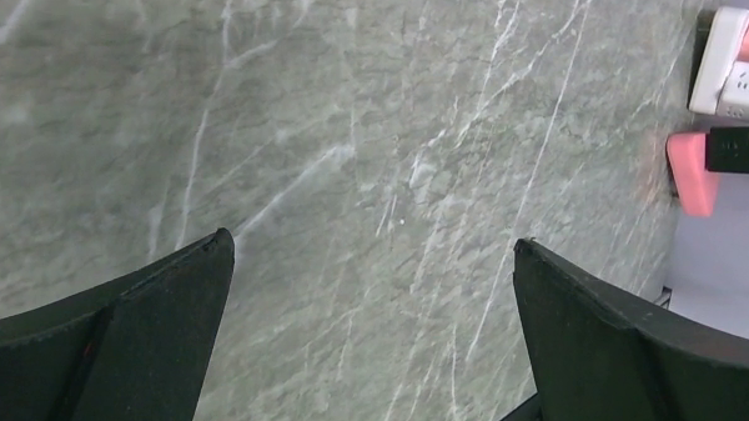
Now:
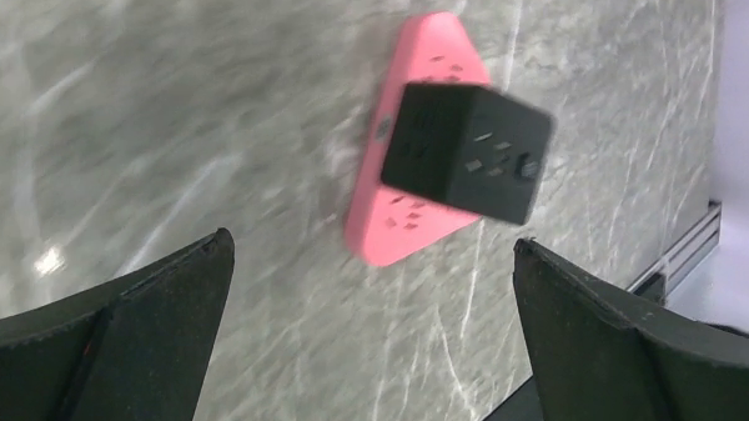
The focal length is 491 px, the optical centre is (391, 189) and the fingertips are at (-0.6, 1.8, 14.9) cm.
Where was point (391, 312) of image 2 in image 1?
[422, 321]
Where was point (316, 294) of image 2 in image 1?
[374, 287]
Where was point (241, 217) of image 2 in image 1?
[341, 201]
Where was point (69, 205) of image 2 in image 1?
[223, 156]
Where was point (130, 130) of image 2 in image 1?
[284, 104]
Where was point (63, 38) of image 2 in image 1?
[262, 15]
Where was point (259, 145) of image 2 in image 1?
[368, 142]
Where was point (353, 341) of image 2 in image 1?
[389, 340]
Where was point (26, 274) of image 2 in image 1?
[175, 209]
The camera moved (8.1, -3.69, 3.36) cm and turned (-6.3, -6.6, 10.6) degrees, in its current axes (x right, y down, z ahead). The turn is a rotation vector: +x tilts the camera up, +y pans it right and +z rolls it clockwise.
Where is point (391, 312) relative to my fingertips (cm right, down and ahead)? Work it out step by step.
In image 1: (422, 321)
Lens distortion: small
Corrected for the turn = (422, 321) rotated by (6.3, 6.6, -10.6) degrees = (497, 253)
Parallax in x = 497 - 391 = 106 px
Pixels from centre = 497 - 391 = 106 px
Depth = (focal length * move right - pixels from centre * move ahead) / parallax = (491 * 8.1 - 106 * 3.36) / 106 = (3977.1 - 356.16) / 106 = 3620.94 / 106 = 34.2 cm
Right of the camera = (x - centre x) * depth / focal length = (391 - 391) * 34.2 / 491 = 0.0 cm
Down from the camera = (y - centre y) * depth / focal length = (312 - 189) * 34.2 / 491 = 8.6 cm
From the fingertips = (right, down, depth) - fingertips = (0.0, 8.6, 34.2) - (-0.6, 1.8, 14.9) = (0.6, 6.8, 19.3) cm
If I closed now, would that point be between the fingertips? no
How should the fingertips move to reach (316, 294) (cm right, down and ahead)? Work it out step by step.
In image 1: (374, 287)
Lens distortion: small
Corrected for the turn = (374, 287) rotated by (6.3, 6.6, -10.6) degrees = (443, 229)
Parallax in x = 443 - 316 = 127 px
Pixels from centre = 443 - 391 = 52 px
Depth = (focal length * move right - pixels from centre * move ahead) / parallax = (491 * 8.1 - 52 * 3.36) / 127 = (3977.1 - 174.72) / 127 = 3802.38 / 127 = 29.9 cm
Right of the camera = (x - centre x) * depth / focal length = (316 - 391) * 29.9 / 491 = -4.6 cm
Down from the camera = (y - centre y) * depth / focal length = (294 - 189) * 29.9 / 491 = 6.4 cm
From the fingertips = (right, down, depth) - fingertips = (-4.6, 6.4, 29.9) - (-0.6, 1.8, 14.9) = (-4.0, 4.6, 15.0) cm
If I closed now, would that point be between the fingertips? no
